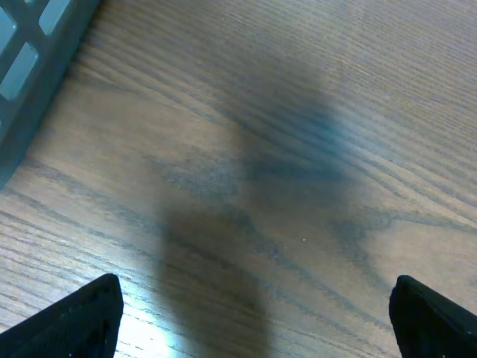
In your own frame, how far and which ways do you need to move to touch the grey plastic basket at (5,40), in m? Leave out the unit. Use signs: + is right and down and forward.
Answer:
[-0.101, -0.066, 0.072]
